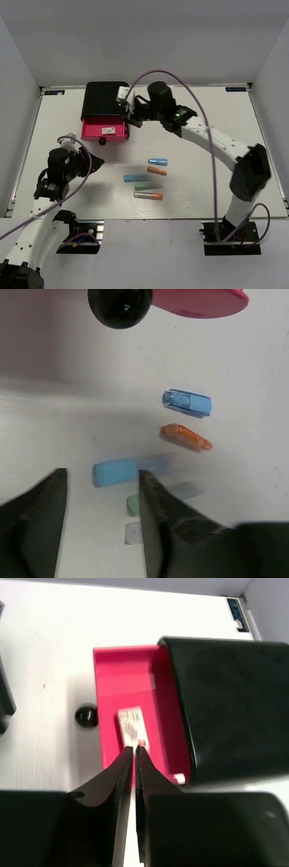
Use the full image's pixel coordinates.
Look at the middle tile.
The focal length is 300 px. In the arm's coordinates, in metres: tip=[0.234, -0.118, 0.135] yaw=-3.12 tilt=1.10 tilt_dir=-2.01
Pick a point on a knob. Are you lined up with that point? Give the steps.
Knob: pixel (119, 292)
Where the gripper would land if lowered straight down: (6, 467)
Offset right in the picture ≈ -0.006 m, ignoring height (the point only appears right of the landing spot because of the viewpoint)
Offset up in the picture ≈ 0.082 m
Picture right, in the arm's axes = (cos(yaw), sin(yaw)) = (cos(-3.12), sin(-3.12)) = (-1.000, -0.022)
Picture up, in the arm's axes = (-sin(yaw), cos(yaw)) = (0.022, -1.000)
Move = offset right * picture right + offset up * picture up = -0.006 * (-1.000, -0.022) + 0.082 * (0.022, -1.000) = (0.008, -0.082) m
New position = tip + move = (0.234, -0.118) + (0.008, -0.082) = (0.242, -0.200) m
Length of the move = sqrt(0.008^2 + (-0.082)^2) = 0.082 m
Lined up (within 0.02 m)? 0.082 >= 0.02, so no
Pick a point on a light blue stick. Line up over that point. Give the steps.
Light blue stick: pixel (117, 471)
Where the gripper would land if lowered straight down: (6, 467)
Offset right in the picture ≈ 0.105 m
Offset up in the picture ≈ -0.007 m
Picture right, in the arm's axes = (cos(yaw), sin(yaw)) = (cos(-3.12), sin(-3.12)) = (-1.000, -0.022)
Picture up, in the arm's axes = (-sin(yaw), cos(yaw)) = (0.022, -1.000)
Move = offset right * picture right + offset up * picture up = 0.105 * (-1.000, -0.022) + (-0.007) * (0.022, -1.000) = (-0.105, 0.005) m
New position = tip + move = (0.234, -0.118) + (-0.105, 0.005) = (0.129, -0.113) m
Length of the move = sqrt((-0.105)^2 + 0.005^2) = 0.105 m
Lined up already (within 0.02 m)? 0.105 >= 0.02, so no
